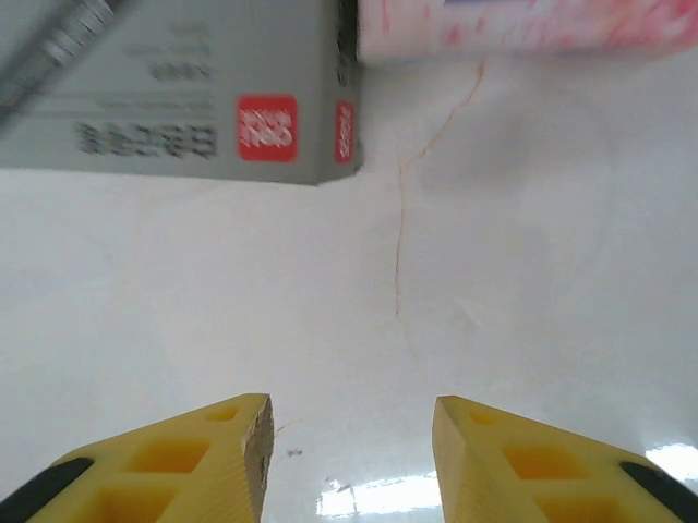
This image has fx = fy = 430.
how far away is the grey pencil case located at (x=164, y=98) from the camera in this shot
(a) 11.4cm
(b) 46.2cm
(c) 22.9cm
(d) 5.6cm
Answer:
(a)
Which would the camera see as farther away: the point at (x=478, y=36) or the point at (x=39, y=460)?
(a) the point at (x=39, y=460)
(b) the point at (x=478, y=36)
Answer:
(a)
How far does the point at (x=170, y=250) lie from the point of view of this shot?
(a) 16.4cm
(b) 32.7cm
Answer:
(a)
